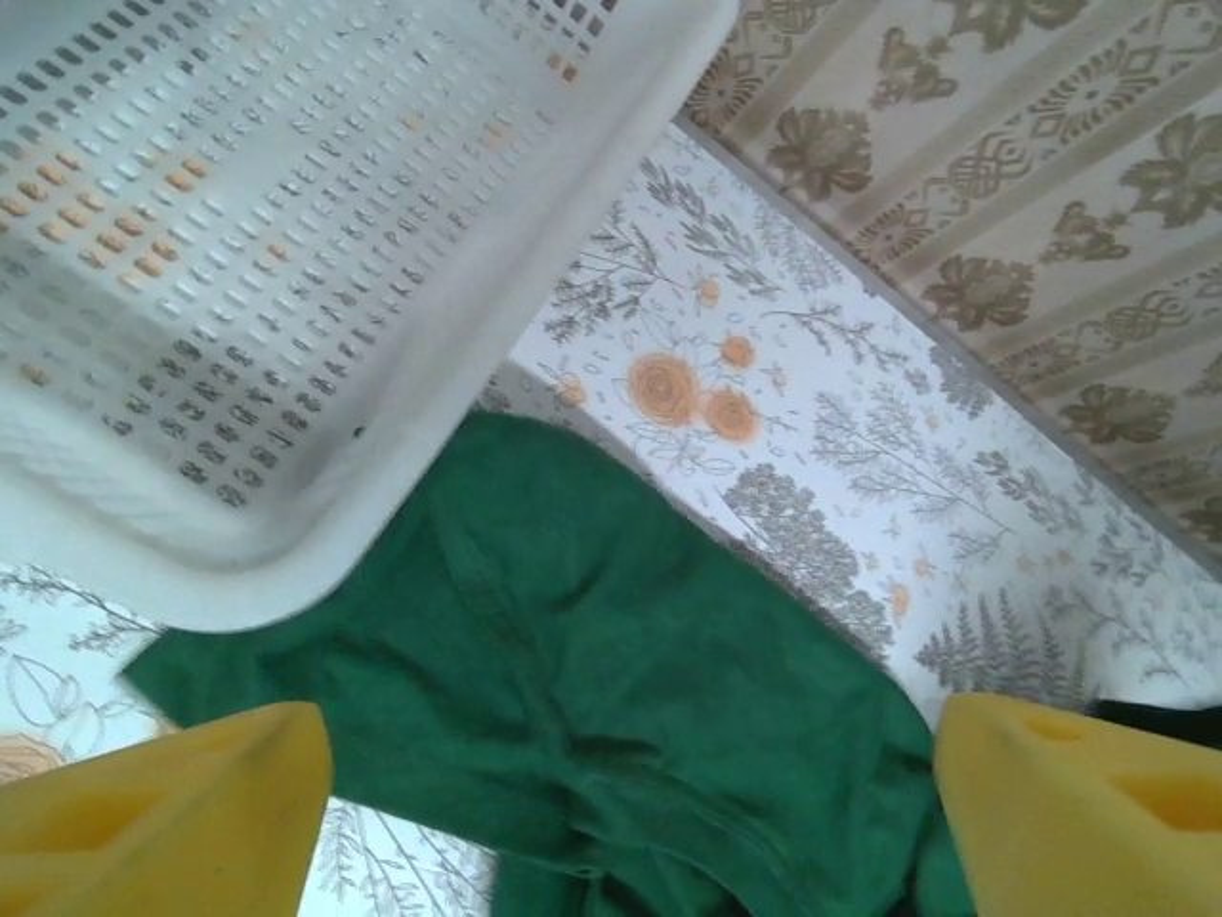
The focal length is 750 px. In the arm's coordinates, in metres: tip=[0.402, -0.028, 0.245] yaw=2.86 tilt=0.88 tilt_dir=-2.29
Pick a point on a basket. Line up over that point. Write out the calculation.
Basket: at (291, 218)
Going straight down, the gripper lands at: (363, 717)
Error right in the image ≈ -0.051 m
Error up in the image ≈ 0.205 m
Image right, in the arm's axes = (cos(yaw), sin(yaw)) = (cos(2.86), sin(2.86)) = (-0.961, 0.278)
Image up, in the arm's axes = (-sin(yaw), cos(yaw)) = (-0.278, -0.961)
Move = error right × image right + error up × image up = -0.051 × (-0.961, 0.278) + 0.205 × (-0.278, -0.961) = (-0.008, -0.211) m
Goal = tip + move = (0.402, -0.028) + (-0.008, -0.211) = (0.394, -0.239) m
Distance to move = √((-0.008)² + (-0.211)²) = 0.211 m
Lined up to begin with (within 0.02 m)? 0.211 ≥ 0.02, so no
